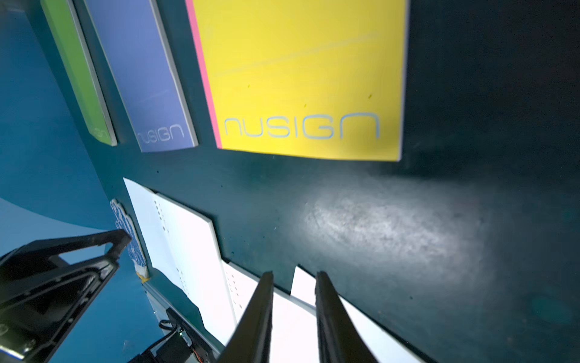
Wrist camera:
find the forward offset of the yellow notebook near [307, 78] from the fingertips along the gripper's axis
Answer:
0.063 m more.
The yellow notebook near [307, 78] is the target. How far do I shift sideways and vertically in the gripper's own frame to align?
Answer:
It's 0.009 m right and 0.082 m up in the gripper's frame.
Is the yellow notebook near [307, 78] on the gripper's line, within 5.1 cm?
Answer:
no
